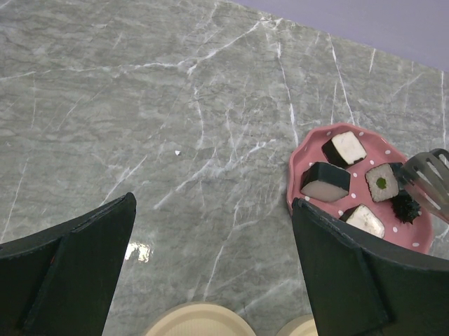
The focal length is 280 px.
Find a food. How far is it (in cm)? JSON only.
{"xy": [326, 182], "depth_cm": 27.9}
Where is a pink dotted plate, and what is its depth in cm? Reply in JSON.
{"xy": [415, 237], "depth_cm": 32.8}
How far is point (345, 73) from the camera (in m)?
0.427
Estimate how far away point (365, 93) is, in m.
0.422
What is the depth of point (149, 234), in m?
0.261
